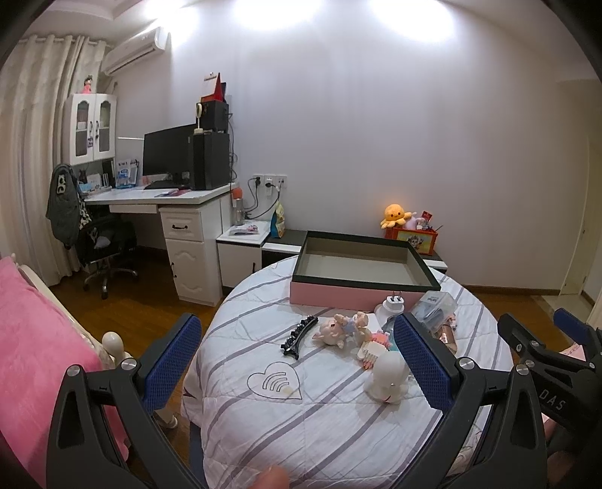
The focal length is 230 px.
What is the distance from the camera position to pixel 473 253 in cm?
152.9

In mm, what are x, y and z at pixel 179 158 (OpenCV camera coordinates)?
(-863, -658, 1479)

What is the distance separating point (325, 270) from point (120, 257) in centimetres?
198.3

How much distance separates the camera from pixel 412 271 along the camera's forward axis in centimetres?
51.4

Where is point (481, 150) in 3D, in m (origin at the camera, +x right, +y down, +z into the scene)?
(1.415, -0.736, 1.217)

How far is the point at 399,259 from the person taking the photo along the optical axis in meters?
0.586

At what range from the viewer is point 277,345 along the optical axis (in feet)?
1.045

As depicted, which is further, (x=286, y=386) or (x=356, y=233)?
(x=356, y=233)

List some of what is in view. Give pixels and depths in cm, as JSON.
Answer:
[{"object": "black hair clip", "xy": [298, 336], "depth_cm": 32.7}]

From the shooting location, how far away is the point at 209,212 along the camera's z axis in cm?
129.9

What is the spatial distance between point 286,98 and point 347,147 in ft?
1.807

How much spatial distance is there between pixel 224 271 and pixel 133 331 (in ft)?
2.502

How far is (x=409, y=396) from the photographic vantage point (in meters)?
0.227

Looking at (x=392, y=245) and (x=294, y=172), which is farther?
(x=294, y=172)

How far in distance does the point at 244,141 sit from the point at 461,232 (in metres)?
1.804

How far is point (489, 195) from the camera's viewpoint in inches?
52.27

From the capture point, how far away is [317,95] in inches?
52.18

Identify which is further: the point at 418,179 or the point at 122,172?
the point at 122,172
